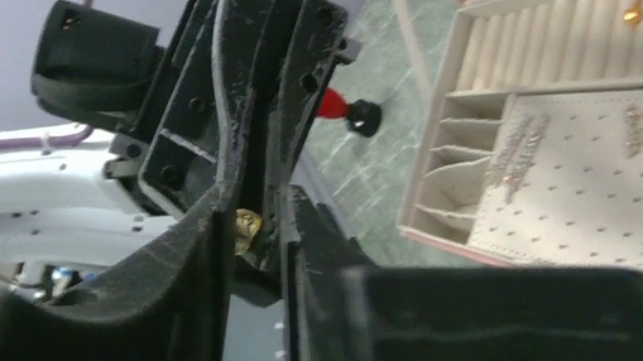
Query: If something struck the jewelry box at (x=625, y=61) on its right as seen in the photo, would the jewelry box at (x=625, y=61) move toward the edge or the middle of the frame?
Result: the middle
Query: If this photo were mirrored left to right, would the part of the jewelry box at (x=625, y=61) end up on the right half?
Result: no
